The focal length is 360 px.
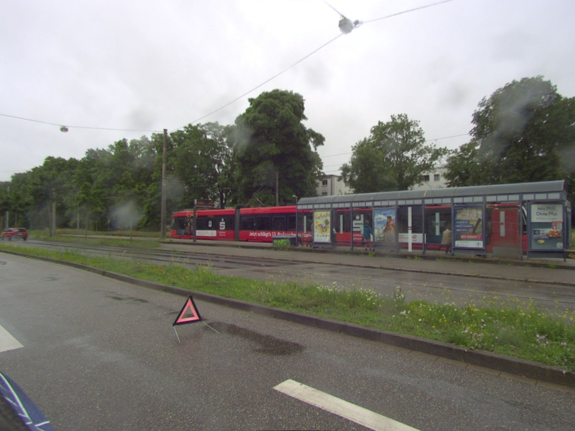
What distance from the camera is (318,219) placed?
67.5 feet

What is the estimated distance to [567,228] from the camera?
1342 cm

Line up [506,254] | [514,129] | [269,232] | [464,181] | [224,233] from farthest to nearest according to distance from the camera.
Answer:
[464,181] → [514,129] → [224,233] → [269,232] → [506,254]

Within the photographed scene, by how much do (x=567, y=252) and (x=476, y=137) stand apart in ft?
126

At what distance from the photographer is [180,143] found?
60.7 metres

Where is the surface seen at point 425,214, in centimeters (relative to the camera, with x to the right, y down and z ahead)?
(637, -4, 1638)

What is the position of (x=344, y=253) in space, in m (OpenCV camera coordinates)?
(3.00, 1.94, 18.91)

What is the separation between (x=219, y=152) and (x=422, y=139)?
33146mm

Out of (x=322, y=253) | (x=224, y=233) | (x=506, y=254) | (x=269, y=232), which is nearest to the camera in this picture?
(x=506, y=254)

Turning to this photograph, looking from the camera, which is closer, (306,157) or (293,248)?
(293,248)

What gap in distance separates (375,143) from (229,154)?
988 inches

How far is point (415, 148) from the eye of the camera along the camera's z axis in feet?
218

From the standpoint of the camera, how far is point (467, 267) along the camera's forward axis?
13.6 m

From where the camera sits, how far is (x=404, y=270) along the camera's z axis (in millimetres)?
13458

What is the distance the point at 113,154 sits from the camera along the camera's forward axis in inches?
3006

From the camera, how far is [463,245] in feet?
50.1

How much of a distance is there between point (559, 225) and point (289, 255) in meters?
12.0

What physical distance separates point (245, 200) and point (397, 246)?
3447 cm

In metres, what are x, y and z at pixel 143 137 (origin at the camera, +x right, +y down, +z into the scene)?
(-27.28, -14.26, 68.51)

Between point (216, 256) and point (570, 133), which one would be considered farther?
point (570, 133)

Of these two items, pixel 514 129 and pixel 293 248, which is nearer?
pixel 293 248

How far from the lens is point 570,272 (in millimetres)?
11630

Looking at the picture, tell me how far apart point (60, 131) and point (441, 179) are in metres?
65.0
